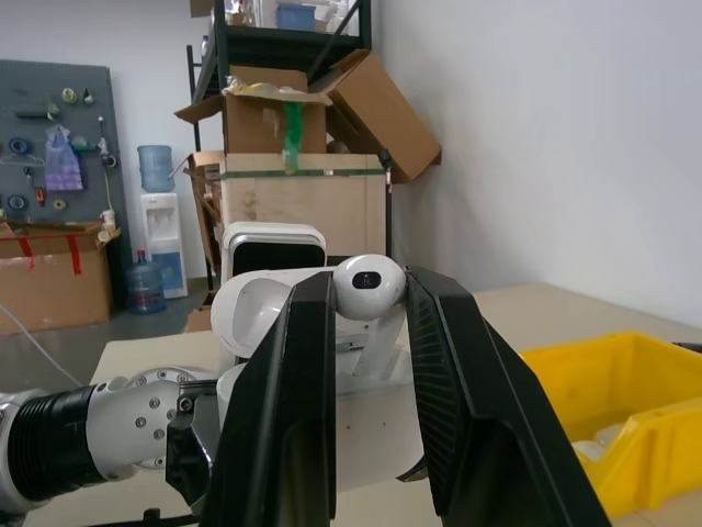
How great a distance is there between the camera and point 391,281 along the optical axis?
0.10 meters

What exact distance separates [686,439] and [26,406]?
17.10 inches

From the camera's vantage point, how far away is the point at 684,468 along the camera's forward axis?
1.026ft

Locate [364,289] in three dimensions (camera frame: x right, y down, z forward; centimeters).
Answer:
(0.4, 0.6, 9.4)

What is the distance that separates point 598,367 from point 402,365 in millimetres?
414

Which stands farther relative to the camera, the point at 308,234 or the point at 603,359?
the point at 603,359

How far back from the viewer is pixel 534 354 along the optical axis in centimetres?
39.4

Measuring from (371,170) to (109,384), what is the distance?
33.50 inches

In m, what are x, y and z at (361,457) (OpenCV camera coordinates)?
(0.004, 0.048, 0.105)

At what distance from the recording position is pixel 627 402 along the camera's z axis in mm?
450

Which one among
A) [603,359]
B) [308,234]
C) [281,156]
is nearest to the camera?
[308,234]

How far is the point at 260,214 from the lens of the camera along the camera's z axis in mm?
989

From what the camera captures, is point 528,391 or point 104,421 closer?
point 528,391

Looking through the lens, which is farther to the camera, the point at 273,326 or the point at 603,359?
the point at 603,359

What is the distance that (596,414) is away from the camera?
43.7 cm

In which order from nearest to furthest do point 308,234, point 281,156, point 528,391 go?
point 528,391 < point 308,234 < point 281,156

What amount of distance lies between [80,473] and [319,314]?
0.814ft

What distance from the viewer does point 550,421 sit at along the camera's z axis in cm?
6.0

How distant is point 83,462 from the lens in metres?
0.24

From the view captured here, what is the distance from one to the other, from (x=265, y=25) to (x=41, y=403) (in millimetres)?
1211

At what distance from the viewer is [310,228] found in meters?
0.21

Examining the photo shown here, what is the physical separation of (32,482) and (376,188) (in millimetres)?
898

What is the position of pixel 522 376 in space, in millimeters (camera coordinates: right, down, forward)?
(27, 17, 64)
